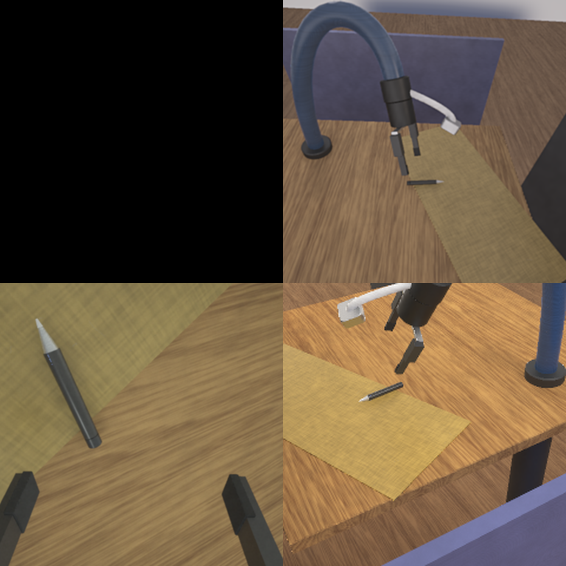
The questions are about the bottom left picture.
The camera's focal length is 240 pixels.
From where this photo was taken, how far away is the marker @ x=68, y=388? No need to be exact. 0.18 m
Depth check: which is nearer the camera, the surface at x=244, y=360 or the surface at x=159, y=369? The surface at x=159, y=369
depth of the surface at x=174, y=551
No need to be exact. 0.32 m
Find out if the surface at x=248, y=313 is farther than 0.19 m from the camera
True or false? True
